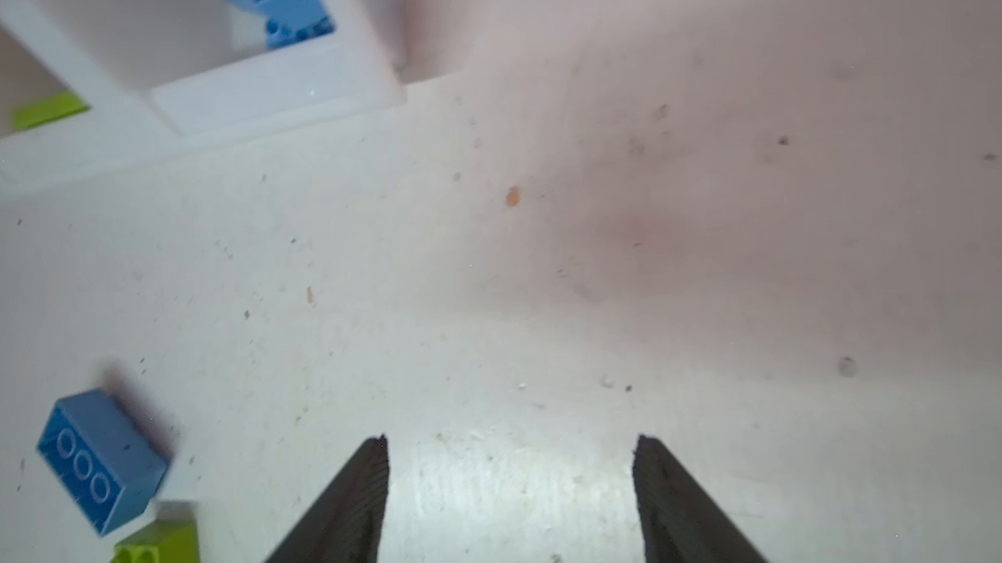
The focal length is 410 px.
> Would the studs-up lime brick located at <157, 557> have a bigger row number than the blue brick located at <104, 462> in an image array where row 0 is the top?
Yes.
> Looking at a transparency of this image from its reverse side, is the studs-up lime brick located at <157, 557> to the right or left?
Right.
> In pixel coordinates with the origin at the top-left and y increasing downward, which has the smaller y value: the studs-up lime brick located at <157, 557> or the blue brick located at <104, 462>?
The blue brick.
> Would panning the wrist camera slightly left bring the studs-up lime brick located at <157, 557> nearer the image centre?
Yes.
